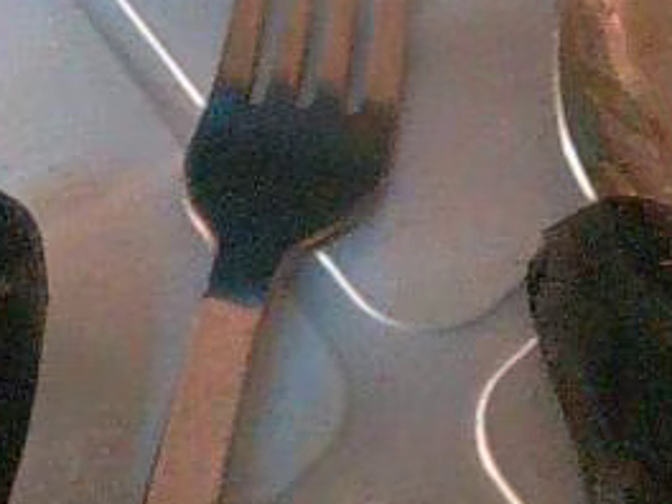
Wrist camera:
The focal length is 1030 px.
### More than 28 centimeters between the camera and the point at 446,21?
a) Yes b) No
b)

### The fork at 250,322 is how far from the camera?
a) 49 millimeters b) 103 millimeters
b)

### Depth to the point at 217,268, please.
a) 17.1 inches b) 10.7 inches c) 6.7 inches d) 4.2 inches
d)

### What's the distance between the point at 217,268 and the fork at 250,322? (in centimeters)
0.7 centimeters

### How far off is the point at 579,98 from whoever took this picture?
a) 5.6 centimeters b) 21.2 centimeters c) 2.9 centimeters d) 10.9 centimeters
d)

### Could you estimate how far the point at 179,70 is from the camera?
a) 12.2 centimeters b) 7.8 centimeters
a)

